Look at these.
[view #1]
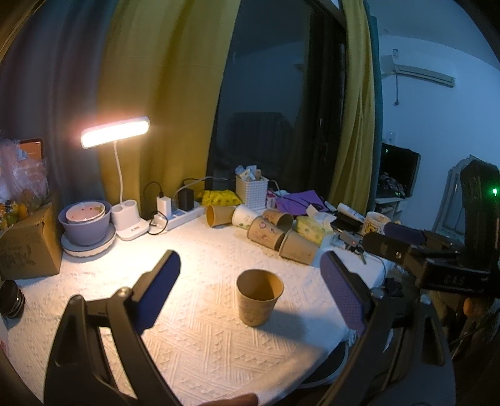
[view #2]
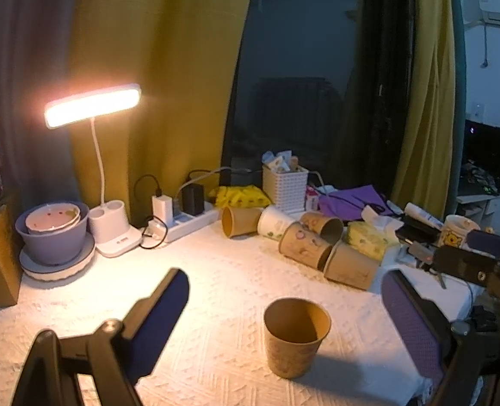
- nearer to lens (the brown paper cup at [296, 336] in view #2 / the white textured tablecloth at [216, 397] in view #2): white textured tablecloth
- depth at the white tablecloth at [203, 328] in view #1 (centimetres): 26
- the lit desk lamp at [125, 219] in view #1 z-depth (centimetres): 46
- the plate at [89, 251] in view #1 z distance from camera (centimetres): 33
